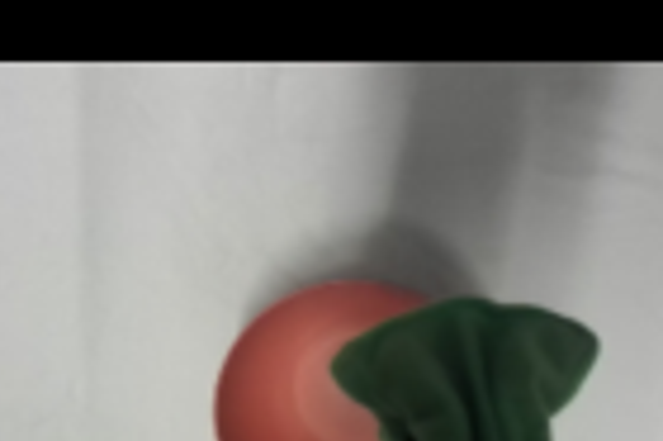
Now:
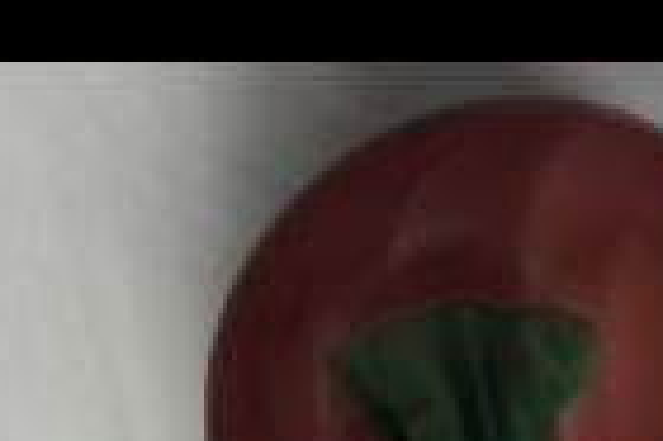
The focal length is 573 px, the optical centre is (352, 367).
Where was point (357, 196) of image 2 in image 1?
[311, 298]
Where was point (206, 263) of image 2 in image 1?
[234, 298]
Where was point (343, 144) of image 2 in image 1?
[320, 254]
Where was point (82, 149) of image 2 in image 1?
[183, 226]
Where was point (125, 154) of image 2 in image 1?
[204, 233]
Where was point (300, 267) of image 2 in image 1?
[278, 322]
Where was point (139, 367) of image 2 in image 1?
[187, 344]
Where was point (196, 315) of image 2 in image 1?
[223, 324]
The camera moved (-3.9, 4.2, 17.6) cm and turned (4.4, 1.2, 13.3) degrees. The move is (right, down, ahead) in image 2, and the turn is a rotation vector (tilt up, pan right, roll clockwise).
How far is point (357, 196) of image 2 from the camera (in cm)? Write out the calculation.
Match in image 1: (311, 298)
Lens distortion: small
With the camera's turn undone = (311, 298) rotated by (-4.4, -1.2, -13.3) degrees = (290, 354)
Shift in y = 354 - 196 = 158 px
Pixels from centre = 354 - 367 = -13 px
Depth = (focal length * move down - pixels from centre * move ahead) / shift = (573 * 4.2 - (-13) * 17.6) / 158 = (2406.6 - (-228.8)) / 158 = 2635.4 / 158 = 16.7 cm
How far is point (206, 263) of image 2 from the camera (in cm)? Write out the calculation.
Match in image 1: (234, 298)
Lens distortion: small
With the camera's turn undone = (234, 298) rotated by (-4.4, -1.2, -13.3) degrees = (214, 372)
Shift in y = 372 - 263 = 109 px
Pixels from centre = 372 - 367 = 5 px
Depth = (focal length * move down - pixels from centre * move ahead) / shift = (573 * 4.2 - 5 * 17.6) / 109 = (2406.6 - 88) / 109 = 2318.6 / 109 = 21.3 cm
